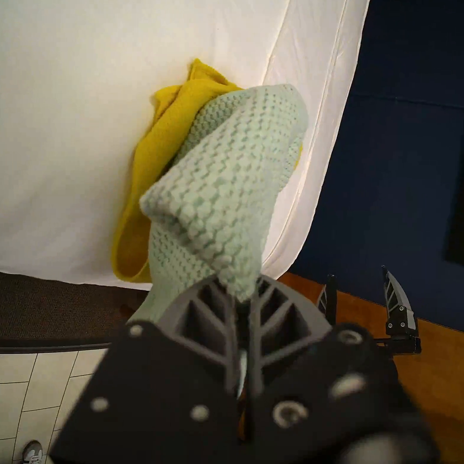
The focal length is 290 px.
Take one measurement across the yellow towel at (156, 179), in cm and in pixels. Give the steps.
Physical size ≈ 14.5 cm
Edges: (113, 271), (209, 66)
Apparent size = √((209 − 113)² + (271 − 66)²) = 226 px
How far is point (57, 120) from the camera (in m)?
0.111
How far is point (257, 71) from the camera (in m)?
0.265
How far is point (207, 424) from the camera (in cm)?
5.2
